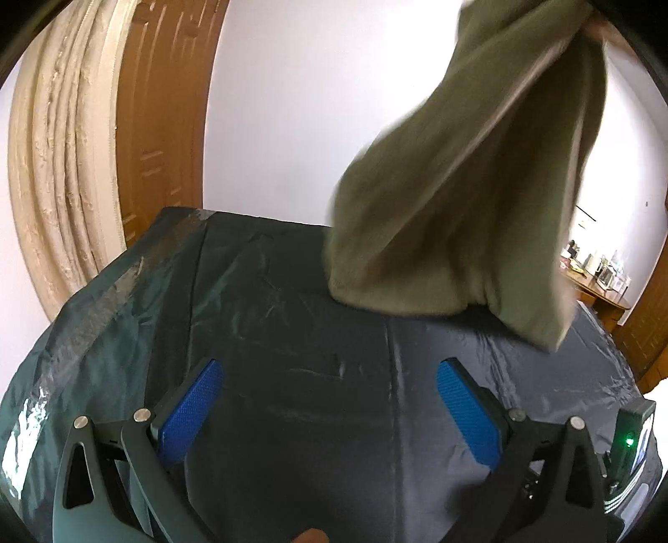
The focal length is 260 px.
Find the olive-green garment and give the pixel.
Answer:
[459, 201]

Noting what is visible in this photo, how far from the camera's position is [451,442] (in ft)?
0.601

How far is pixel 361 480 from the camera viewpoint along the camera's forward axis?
15.5cm

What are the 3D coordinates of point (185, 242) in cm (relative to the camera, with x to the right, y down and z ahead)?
(-24.6, -6.9, 37.8)

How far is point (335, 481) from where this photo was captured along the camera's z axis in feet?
0.497

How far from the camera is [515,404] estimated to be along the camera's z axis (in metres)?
0.222

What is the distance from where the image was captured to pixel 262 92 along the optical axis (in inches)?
49.56

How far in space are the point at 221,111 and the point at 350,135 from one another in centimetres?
87.0

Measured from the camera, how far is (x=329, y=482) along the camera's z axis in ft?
0.491

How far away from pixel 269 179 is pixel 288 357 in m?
1.593

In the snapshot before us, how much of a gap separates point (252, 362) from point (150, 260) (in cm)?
24.5

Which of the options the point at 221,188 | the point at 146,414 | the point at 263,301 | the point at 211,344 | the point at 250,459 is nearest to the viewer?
the point at 146,414

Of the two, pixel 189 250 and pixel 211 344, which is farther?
pixel 189 250

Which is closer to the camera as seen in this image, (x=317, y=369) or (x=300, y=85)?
(x=317, y=369)

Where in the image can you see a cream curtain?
(54, 146)

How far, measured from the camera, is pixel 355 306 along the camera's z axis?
33.3cm

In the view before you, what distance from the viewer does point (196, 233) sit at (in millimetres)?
408

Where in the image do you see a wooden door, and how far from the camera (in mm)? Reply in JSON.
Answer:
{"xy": [163, 125], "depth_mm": 830}

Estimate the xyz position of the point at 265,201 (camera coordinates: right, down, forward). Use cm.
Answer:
(-46.0, -56.8, 167.4)

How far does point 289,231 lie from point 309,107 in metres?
1.270
